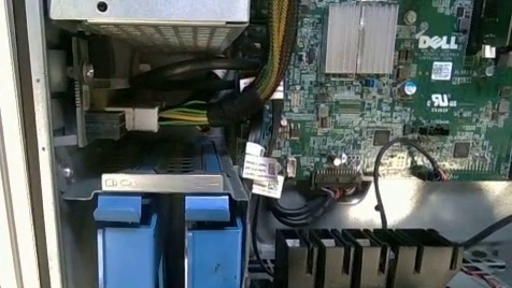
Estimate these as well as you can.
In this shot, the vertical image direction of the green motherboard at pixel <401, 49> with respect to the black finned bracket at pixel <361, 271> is up.
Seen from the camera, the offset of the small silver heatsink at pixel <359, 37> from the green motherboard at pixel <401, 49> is 3.2 centimeters left, 0.4 centimeters up and 1.1 centimeters back.
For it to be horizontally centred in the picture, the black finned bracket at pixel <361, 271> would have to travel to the left.
